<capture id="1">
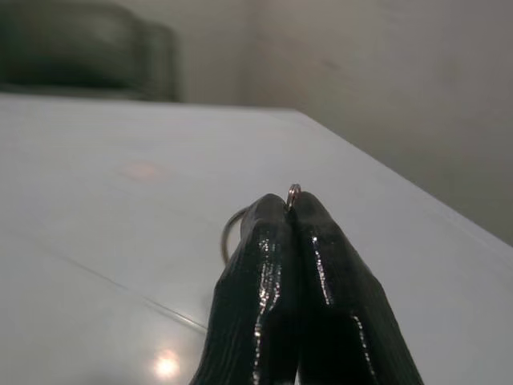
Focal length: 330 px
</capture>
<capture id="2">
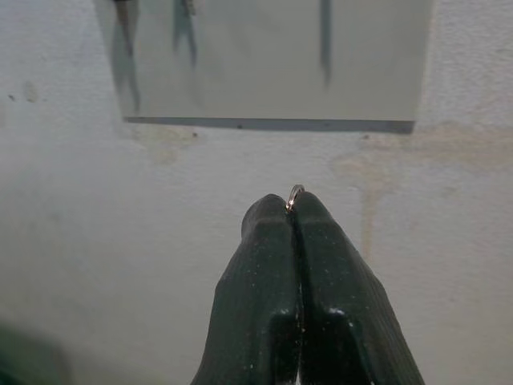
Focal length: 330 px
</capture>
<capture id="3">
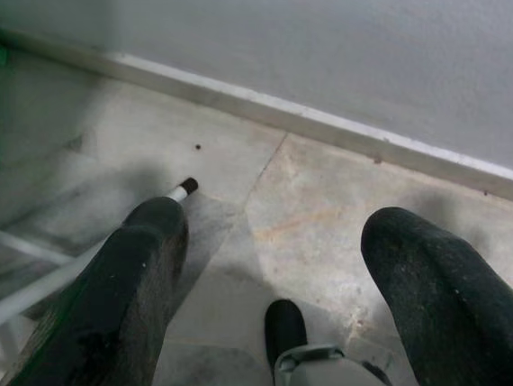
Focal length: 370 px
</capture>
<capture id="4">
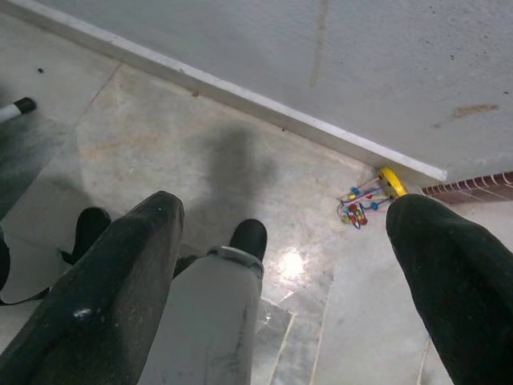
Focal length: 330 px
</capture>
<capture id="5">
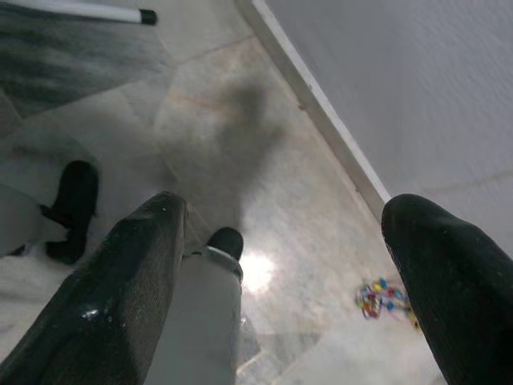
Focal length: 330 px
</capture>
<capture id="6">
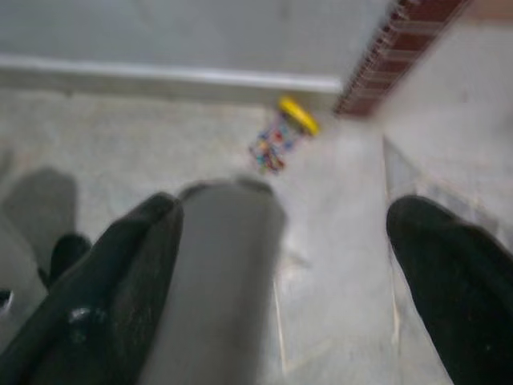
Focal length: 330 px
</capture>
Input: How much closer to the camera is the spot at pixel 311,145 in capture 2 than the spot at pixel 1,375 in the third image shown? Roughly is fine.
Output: 334 mm
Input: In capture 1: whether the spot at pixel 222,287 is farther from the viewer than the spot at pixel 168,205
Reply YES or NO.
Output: NO
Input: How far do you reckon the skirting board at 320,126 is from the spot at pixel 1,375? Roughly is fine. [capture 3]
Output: 697 mm
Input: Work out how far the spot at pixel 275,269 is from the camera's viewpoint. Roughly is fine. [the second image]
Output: 64 mm
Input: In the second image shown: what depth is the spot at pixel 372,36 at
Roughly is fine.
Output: 233 mm
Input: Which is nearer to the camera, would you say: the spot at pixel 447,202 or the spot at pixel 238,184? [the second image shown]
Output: the spot at pixel 447,202
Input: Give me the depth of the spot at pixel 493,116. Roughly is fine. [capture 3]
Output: 472 mm
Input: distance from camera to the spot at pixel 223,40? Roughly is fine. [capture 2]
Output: 277 mm
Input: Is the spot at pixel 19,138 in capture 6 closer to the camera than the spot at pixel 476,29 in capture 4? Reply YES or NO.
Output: NO
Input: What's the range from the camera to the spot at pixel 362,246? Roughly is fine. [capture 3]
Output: 106 mm
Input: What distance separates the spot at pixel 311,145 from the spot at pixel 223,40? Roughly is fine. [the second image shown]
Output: 118 mm
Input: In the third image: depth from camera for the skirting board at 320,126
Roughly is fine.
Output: 641 mm
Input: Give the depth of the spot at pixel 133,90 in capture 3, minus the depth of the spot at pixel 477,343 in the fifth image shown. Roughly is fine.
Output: 698 mm
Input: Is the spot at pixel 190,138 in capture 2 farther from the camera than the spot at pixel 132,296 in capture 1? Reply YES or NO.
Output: YES
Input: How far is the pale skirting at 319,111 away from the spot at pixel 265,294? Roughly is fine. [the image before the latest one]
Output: 372 mm
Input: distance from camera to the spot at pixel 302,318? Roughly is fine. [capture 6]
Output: 557 mm
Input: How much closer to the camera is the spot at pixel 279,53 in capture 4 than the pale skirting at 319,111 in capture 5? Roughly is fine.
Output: 205 mm
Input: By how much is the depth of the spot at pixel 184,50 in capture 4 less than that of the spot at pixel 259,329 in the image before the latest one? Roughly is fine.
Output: 128 mm
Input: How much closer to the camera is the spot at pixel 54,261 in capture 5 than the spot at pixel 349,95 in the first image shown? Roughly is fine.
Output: 276 mm
